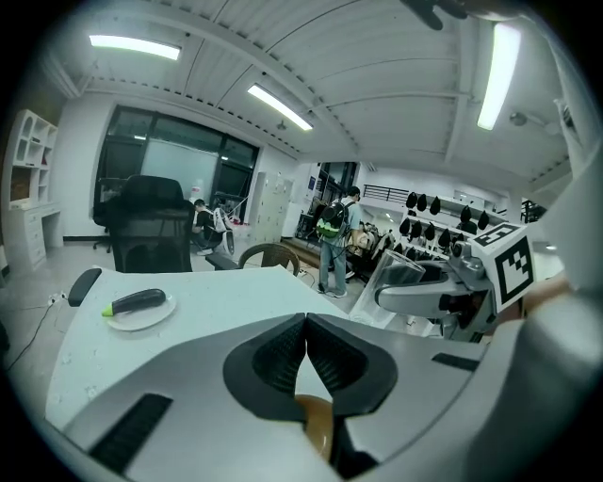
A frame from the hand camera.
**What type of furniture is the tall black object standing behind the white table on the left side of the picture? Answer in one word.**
Chair

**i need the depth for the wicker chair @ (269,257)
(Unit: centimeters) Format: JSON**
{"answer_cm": 136.6}

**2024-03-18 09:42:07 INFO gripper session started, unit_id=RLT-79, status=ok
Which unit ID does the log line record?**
The log line records the unit ID RLT-79.

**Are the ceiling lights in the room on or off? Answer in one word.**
On

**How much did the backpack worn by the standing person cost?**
The photo can't tell us what the backpack cost.

